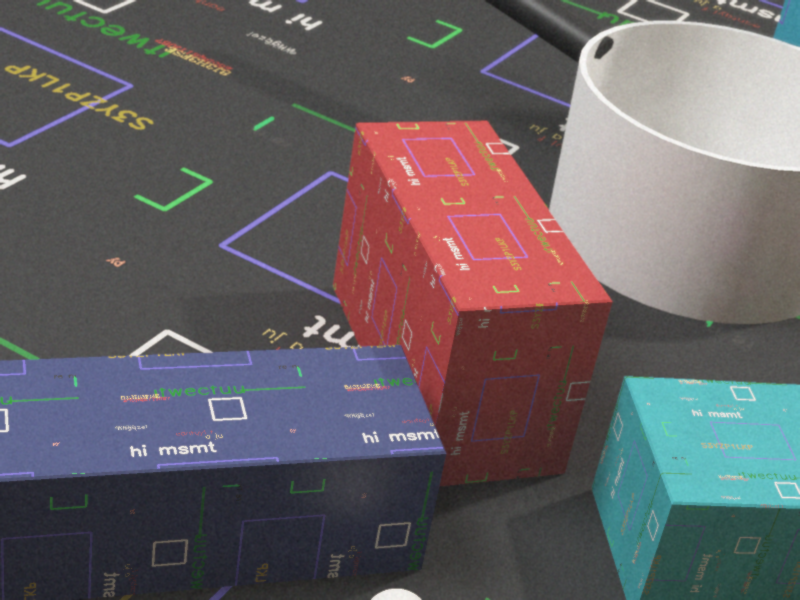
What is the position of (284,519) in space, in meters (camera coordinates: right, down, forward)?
(-0.043, 0.083, 0.545)

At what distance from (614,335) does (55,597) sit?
1.060 ft

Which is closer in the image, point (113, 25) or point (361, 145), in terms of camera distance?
point (361, 145)

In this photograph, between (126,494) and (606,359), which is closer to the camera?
(126,494)

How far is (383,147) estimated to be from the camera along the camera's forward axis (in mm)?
667

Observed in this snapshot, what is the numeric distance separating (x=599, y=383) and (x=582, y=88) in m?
0.16

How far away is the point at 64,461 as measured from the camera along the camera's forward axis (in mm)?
512

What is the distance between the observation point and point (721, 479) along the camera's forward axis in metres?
0.56

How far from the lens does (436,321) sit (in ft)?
1.95

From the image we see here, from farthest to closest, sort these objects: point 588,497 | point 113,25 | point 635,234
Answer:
point 113,25
point 635,234
point 588,497

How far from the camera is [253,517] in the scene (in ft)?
1.77

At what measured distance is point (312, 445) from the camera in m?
0.54

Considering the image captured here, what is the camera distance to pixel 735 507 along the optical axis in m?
0.55

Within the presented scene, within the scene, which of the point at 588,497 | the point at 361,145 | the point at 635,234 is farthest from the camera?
the point at 635,234

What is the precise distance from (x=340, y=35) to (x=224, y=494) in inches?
20.49

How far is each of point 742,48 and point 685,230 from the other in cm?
16.9

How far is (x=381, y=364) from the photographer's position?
1.919 feet

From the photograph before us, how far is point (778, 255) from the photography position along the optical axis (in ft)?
2.43

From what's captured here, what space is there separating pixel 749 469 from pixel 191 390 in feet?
0.71

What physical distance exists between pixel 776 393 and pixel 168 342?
0.28m

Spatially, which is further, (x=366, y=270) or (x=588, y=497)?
(x=366, y=270)

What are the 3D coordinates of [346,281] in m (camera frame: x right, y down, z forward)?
(-0.026, -0.009, 0.713)

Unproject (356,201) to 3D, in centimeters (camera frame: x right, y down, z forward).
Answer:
(-2.1, -4.7, 69.0)
